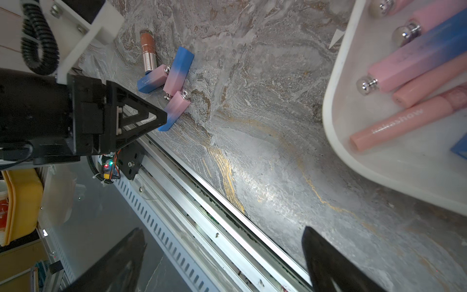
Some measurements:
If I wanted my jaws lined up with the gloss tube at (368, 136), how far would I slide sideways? 13.1 cm right
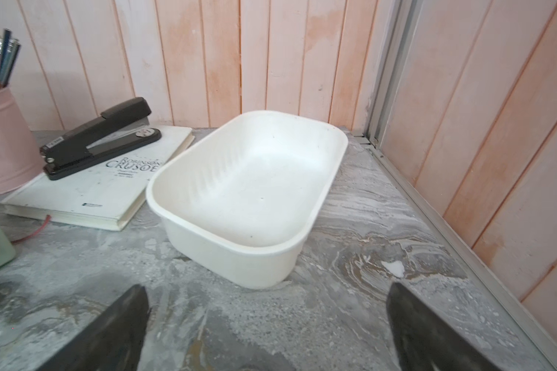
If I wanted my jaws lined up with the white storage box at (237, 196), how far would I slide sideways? 4.7 cm left
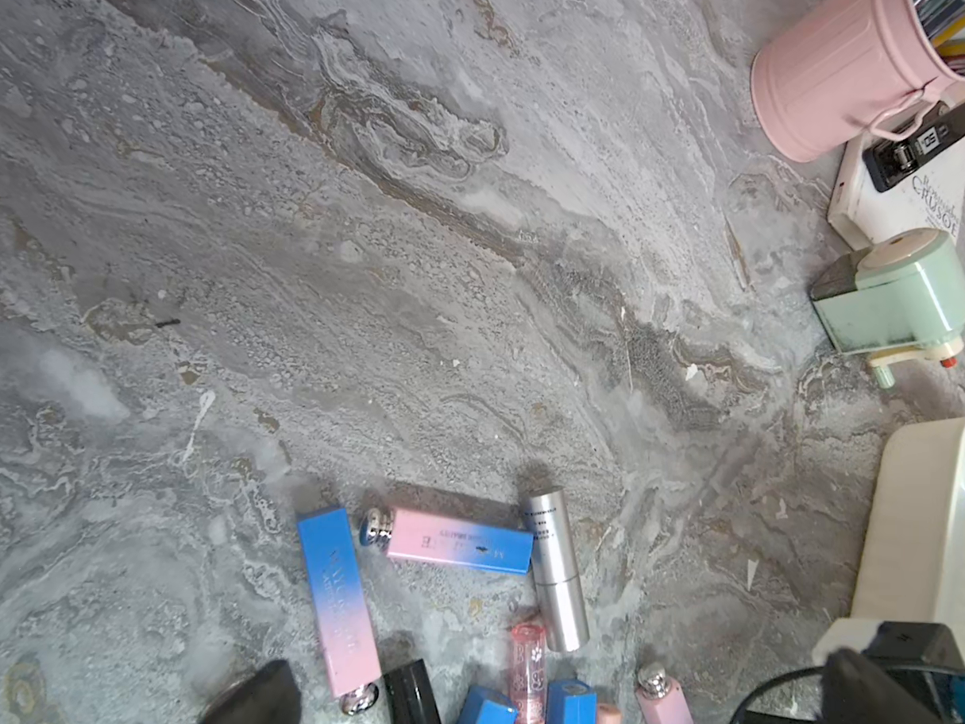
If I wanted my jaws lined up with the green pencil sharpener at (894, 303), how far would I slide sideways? 22.2 cm right
